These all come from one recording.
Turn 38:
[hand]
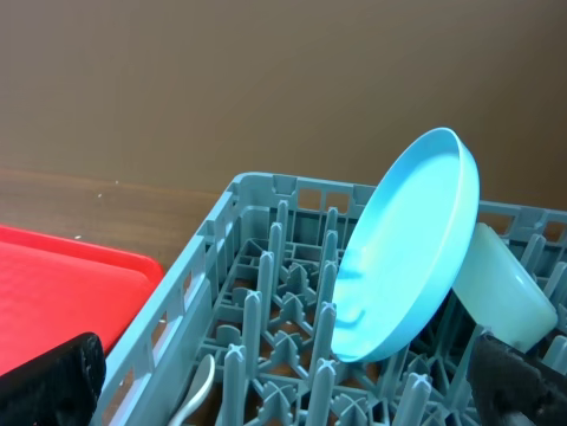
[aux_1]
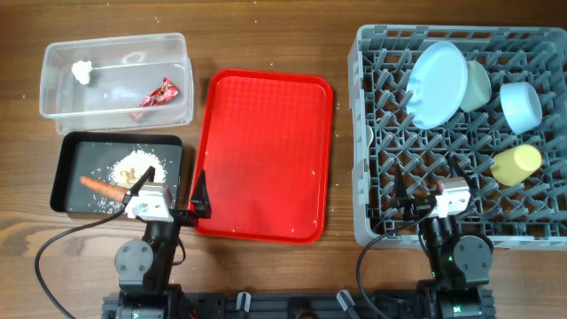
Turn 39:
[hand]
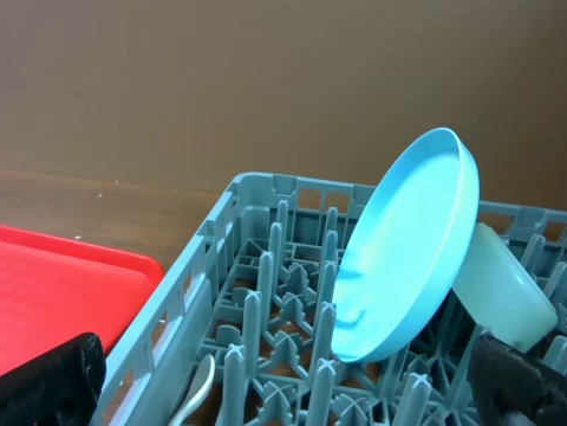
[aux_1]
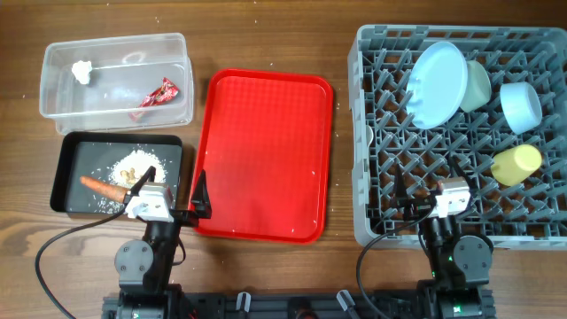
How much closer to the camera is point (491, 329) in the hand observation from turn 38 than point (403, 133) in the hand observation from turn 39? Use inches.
12.2
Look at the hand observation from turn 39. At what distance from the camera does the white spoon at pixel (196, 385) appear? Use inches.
11.0
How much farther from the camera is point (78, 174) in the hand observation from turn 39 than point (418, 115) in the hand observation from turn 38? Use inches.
4.1
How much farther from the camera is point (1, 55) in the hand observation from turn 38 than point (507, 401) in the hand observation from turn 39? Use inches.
19.8
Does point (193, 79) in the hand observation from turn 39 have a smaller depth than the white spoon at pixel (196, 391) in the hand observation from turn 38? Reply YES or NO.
NO
